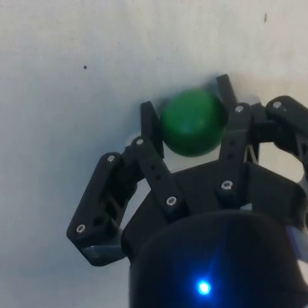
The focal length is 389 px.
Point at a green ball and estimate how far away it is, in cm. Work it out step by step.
Location: (192, 122)
Endpoints: (185, 90), (202, 154)
Span in pixels = √((202 − 185)² + (154 − 90)²) = 66 px
True span ≈ 4.3 cm
Depth = focal length × true span ÷ span in pixels = 389 × 4.3 ÷ 66 = 25.3 cm
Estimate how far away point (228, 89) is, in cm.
24.5
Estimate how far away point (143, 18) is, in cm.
23.3
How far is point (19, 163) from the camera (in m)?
0.305
